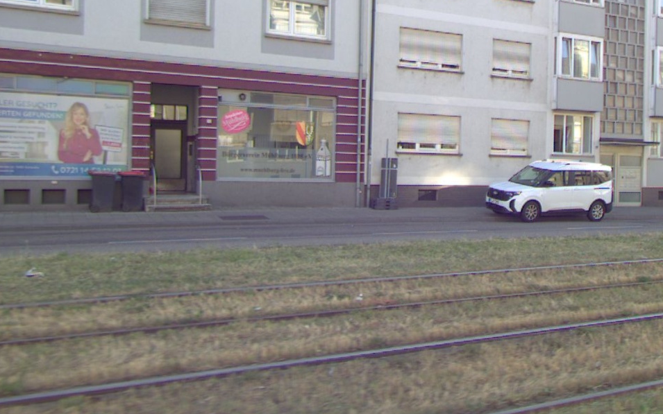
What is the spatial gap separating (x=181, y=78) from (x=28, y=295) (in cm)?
1295

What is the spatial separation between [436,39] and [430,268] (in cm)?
1497

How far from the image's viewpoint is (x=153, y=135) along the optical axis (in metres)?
23.1

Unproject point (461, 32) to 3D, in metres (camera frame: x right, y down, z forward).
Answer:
(4.55, -5.84, 23.31)

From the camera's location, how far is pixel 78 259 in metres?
10.5

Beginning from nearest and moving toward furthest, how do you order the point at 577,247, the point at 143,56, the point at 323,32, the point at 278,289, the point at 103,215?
the point at 278,289 < the point at 577,247 < the point at 103,215 < the point at 143,56 < the point at 323,32

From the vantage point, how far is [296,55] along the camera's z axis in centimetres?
2119

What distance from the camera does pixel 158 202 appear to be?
19.6m

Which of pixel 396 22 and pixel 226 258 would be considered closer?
pixel 226 258

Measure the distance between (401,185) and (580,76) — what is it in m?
8.39

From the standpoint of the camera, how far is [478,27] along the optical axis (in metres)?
23.6

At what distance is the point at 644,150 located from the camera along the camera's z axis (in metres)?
26.9

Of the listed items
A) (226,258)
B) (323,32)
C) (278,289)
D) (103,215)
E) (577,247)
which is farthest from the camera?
(323,32)

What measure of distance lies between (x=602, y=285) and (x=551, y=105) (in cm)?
1800

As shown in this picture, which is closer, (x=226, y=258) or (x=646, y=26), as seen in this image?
(x=226, y=258)

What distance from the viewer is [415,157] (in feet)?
75.4

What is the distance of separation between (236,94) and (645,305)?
50.9 ft

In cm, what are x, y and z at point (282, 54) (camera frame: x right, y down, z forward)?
(-145, -449, 2096)

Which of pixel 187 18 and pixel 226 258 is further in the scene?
pixel 187 18

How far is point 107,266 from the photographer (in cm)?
968

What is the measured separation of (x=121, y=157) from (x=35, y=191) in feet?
7.44

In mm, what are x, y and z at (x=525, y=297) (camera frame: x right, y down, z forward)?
(2209, 981, 7621)

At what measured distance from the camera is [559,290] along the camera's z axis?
7.99 meters
